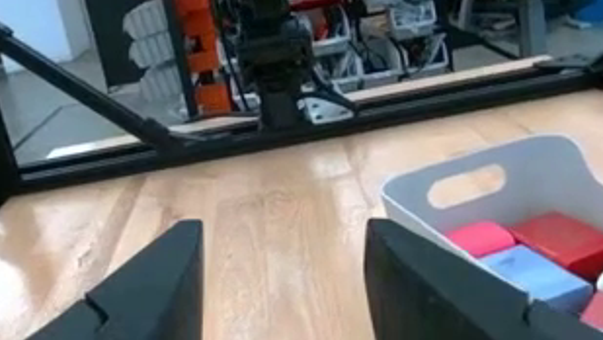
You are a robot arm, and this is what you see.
30 centimeters — is the spot at (203, 163) closer than that to the camera? Answer yes or no. No.
110 centimeters — is the spot at (443, 57) closer than that to the camera? Answer yes or no. No.
60 centimeters — is the spot at (346, 131) closer than that to the camera? Answer yes or no. No.
30 centimeters — is the spot at (600, 266) closer than that to the camera? Answer yes or no. No.
380 centimeters — is the spot at (141, 16) closer than that to the camera? Answer yes or no. Yes.
200 centimeters — is the spot at (145, 16) closer than that to the camera? Answer yes or no. No.
